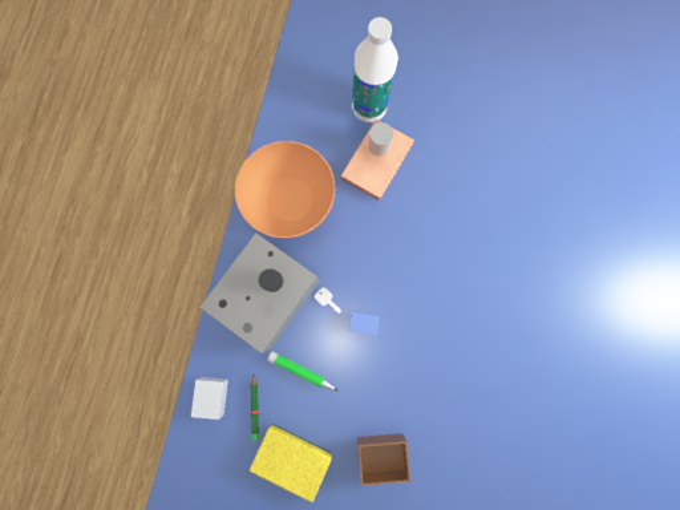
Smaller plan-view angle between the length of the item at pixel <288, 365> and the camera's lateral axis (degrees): 26 deg
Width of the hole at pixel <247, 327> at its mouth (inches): 0.6in
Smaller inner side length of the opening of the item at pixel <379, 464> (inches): 2.0in
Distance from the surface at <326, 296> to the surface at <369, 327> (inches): 3.4in
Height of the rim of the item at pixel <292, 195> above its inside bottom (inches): 2.2in
